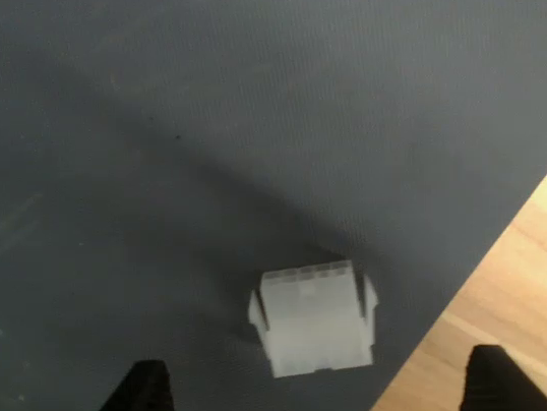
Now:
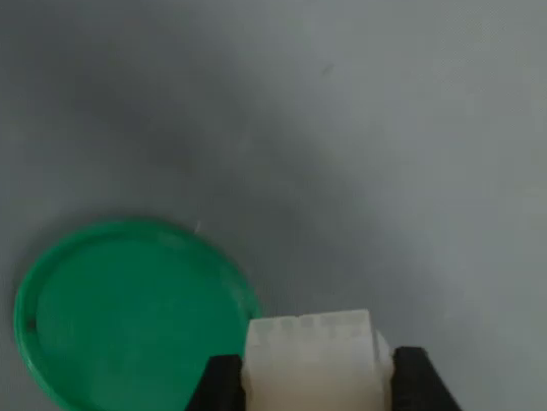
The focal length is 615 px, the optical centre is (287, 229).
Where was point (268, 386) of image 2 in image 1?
moved
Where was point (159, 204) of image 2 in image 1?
out of view
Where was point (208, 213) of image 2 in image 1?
out of view
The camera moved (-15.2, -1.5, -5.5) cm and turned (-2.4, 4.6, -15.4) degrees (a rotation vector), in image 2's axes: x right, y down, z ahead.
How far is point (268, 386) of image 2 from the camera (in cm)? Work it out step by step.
Match in image 1: it moved, so can't triangulate
Depth ≈ 12.0 cm
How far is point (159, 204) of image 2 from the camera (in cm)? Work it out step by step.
Match in image 1: out of view, so can't triangulate
Depth ≈ 21.0 cm
